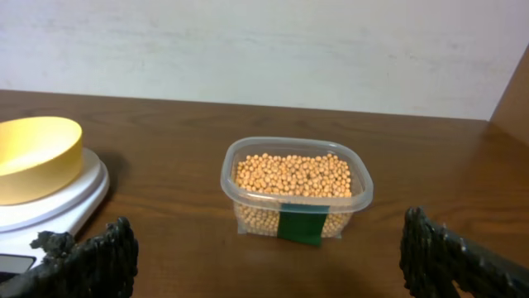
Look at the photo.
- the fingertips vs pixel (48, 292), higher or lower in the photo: higher
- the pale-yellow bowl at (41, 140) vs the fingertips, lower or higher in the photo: higher
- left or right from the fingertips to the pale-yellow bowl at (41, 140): left
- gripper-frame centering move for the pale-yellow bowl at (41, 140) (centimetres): 27.5 to the left / 5.8 down
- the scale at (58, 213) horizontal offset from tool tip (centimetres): 21.2 to the left
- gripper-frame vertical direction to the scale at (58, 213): down
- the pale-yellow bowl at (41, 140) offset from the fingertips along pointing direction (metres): 0.229
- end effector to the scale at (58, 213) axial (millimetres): 148
